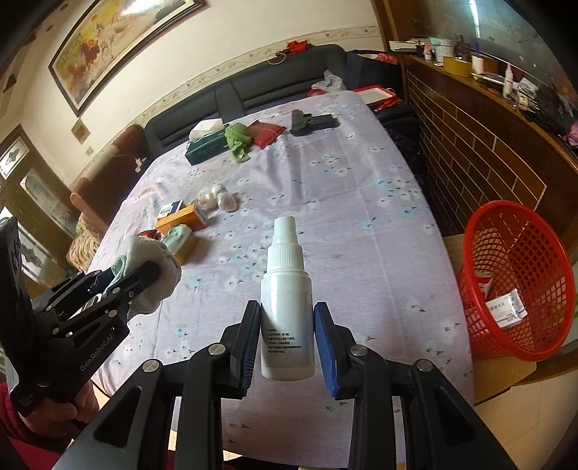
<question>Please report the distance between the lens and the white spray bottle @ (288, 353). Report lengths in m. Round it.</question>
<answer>0.10 m</answer>
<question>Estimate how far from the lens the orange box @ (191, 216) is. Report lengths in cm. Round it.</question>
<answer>37 cm</answer>
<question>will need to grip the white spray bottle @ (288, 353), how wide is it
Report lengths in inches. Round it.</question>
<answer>1 in</answer>
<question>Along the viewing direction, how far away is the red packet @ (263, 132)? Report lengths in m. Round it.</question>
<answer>0.52 m</answer>
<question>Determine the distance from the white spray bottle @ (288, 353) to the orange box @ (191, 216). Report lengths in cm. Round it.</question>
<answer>34 cm</answer>
